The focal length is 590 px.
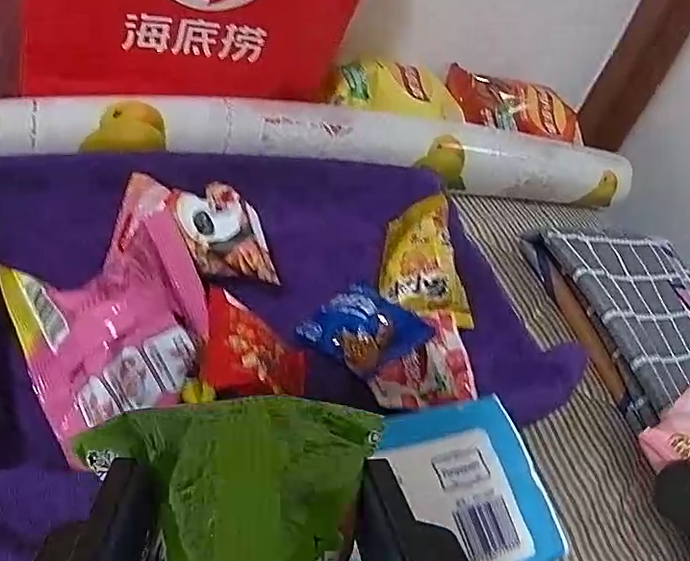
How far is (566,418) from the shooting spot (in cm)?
38.4

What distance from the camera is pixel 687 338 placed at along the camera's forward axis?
0.49 meters

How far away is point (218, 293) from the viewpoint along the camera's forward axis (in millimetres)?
282

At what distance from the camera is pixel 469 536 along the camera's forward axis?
0.22m

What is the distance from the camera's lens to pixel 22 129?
11.61 inches

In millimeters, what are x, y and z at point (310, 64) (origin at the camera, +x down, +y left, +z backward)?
(-157, 21, -413)

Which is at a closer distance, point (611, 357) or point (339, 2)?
point (339, 2)

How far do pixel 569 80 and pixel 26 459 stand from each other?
735mm

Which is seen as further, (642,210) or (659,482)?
(642,210)

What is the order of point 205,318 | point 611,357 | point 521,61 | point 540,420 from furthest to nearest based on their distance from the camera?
point 521,61, point 611,357, point 540,420, point 205,318

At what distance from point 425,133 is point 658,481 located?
341 millimetres

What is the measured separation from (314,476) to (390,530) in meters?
0.02

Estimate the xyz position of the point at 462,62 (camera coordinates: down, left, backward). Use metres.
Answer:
(-0.242, -0.136, -0.621)

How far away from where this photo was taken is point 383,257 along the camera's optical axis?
15.58 inches

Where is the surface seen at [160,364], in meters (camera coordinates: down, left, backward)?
(0.034, 0.075, -0.233)

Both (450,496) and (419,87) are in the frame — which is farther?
(419,87)

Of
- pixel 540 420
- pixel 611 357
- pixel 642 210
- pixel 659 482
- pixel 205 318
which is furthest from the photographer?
pixel 642 210

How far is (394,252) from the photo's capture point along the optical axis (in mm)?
379

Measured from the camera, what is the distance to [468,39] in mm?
602

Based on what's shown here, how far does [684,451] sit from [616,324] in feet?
0.92

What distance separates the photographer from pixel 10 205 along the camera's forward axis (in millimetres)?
299

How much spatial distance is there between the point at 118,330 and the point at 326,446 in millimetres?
145

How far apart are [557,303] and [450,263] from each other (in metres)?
0.15
